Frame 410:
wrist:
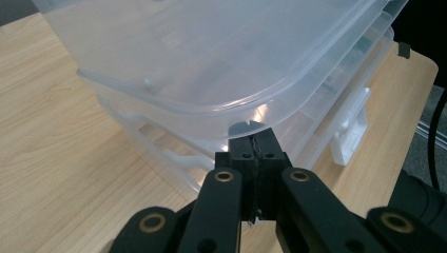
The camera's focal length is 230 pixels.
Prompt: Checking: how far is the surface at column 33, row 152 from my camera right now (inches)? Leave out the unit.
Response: 10.4

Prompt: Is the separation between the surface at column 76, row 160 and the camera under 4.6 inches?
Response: no

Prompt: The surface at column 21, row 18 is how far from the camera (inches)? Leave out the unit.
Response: 15.0

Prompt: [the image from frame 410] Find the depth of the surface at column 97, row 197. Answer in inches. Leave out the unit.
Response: 9.6

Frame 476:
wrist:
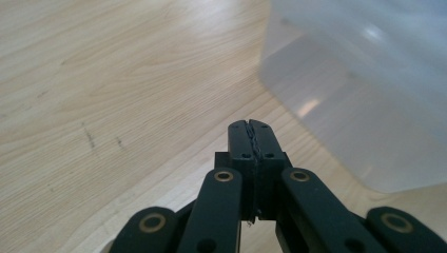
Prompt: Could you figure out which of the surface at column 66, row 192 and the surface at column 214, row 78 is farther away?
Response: surface at column 214, row 78

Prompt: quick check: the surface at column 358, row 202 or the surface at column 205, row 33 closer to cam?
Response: surface at column 358, row 202

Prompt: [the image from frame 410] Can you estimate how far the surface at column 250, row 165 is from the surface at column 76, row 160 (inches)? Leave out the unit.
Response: 10.1

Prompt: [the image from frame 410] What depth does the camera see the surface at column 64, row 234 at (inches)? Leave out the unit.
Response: 8.8

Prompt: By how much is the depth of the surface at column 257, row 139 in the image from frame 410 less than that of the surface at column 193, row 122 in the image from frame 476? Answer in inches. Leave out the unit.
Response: 4.8

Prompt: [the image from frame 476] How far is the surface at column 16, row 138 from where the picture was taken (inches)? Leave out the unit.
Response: 8.1

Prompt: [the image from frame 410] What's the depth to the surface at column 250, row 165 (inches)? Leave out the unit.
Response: 3.2

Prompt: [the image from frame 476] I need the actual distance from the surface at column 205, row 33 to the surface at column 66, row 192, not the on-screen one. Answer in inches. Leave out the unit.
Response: 8.3

